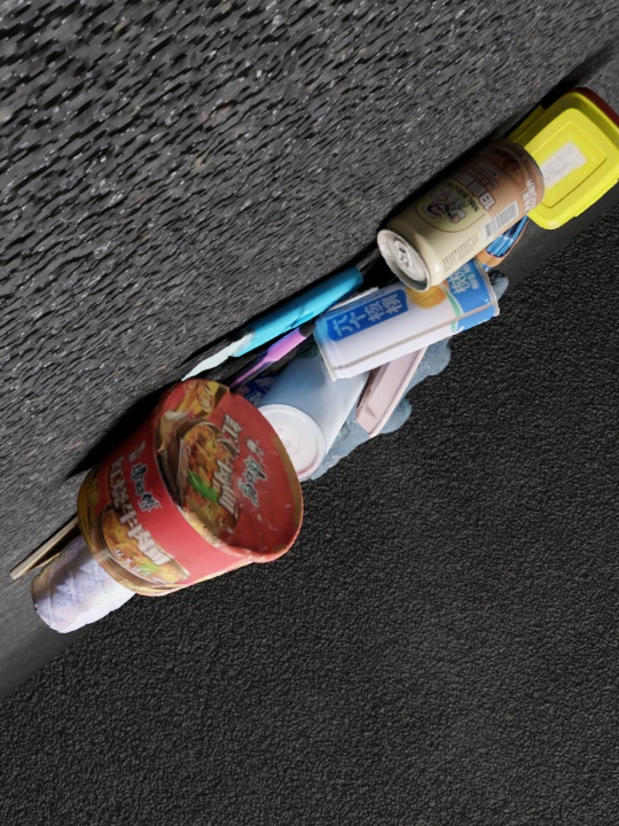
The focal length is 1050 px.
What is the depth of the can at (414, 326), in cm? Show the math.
Edge pixels: (319, 352), (491, 281)
Real span across the line of sight ≈ 14.0 cm
Apparent span = sqrt((491 - 319)^2 + (352 - 281)^2) = 186 px
Depth = focal length * real span / apparent span = 1050 * 14.0 / 186 = 79.0 cm
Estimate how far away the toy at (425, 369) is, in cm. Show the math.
Edge pixels: (507, 277), (310, 480)
Real span across the line of sight ≈ 34.1 cm
Apparent span = sqrt((507 - 310)^2 + (480 - 277)^2) = 283 px
Depth = focal length * real span / apparent span = 1050 * 34.1 / 283 = 126.5 cm
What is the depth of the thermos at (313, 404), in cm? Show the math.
Edge pixels: (361, 374), (301, 481)
Real span across the line of sight ≈ 10.2 cm
Apparent span = sqrt((361 - 301)^2 + (481 - 374)^2) = 123 px
Depth = focal length * real span / apparent span = 1050 * 10.2 / 123 = 87.1 cm
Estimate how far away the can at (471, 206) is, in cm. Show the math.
Edge pixels: (389, 270), (533, 159)
Real span across the line of sight ≈ 13.1 cm
Apparent span = sqrt((533 - 389)^2 + (270 - 159)^2) = 182 px
Depth = focal length * real span / apparent span = 1050 * 13.1 / 182 = 75.6 cm
